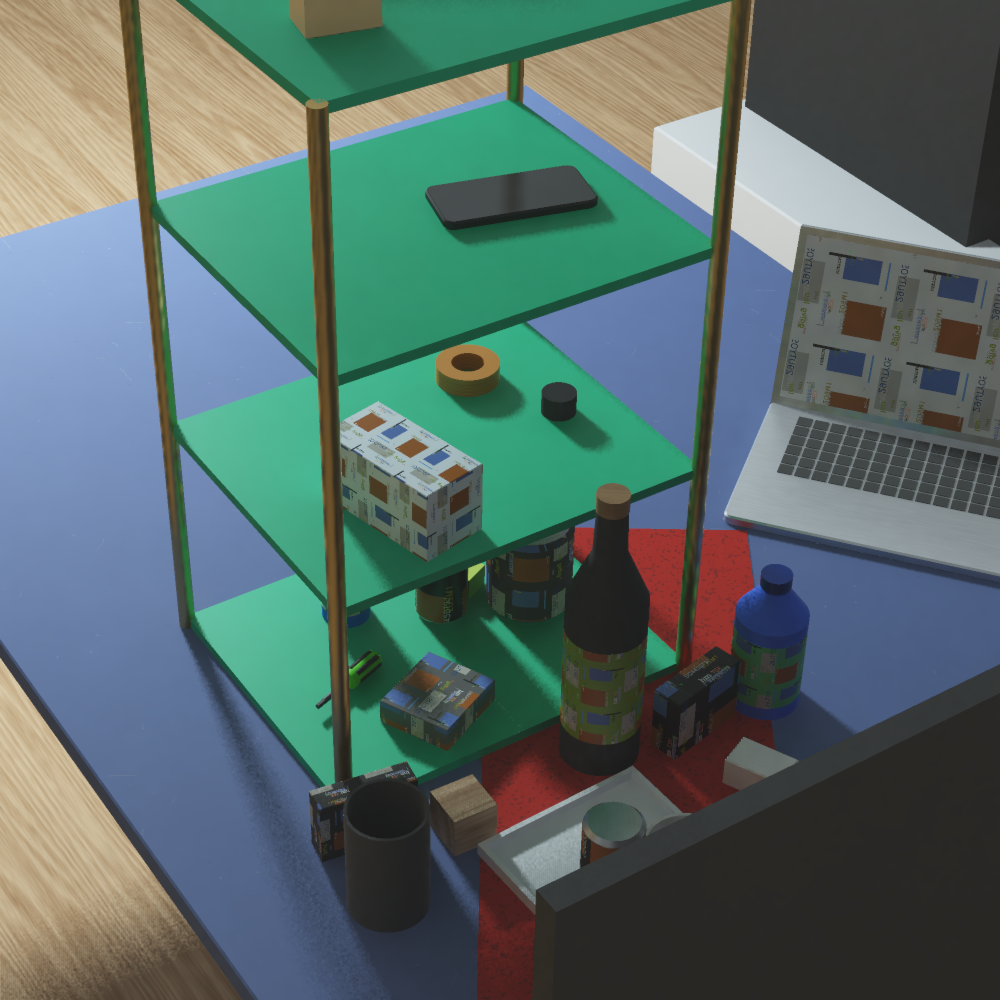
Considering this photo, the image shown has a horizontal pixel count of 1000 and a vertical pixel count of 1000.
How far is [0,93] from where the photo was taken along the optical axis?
468.2 cm

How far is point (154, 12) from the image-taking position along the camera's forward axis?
5.009 metres

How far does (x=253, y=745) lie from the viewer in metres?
2.065

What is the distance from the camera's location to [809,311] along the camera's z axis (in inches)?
96.97

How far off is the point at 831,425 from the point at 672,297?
0.328m

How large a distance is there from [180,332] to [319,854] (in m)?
0.877

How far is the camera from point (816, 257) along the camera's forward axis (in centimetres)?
244.4

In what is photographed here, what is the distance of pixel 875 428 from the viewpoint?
246.7 cm

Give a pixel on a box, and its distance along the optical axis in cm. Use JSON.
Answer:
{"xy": [409, 482], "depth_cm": 186.5}

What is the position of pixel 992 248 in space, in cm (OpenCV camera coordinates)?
(81.3, -41.5, 362.4)

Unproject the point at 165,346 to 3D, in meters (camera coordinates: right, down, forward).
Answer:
(-0.303, -0.139, 1.991)

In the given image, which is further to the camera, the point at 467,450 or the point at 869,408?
the point at 869,408

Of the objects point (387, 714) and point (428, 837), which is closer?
point (428, 837)

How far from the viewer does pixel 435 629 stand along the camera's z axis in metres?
2.184

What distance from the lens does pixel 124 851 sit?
2.949 meters

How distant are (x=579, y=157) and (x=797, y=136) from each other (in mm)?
2006

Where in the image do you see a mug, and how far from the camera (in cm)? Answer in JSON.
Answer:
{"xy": [391, 864], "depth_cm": 183.4}

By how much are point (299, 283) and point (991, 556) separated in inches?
34.00
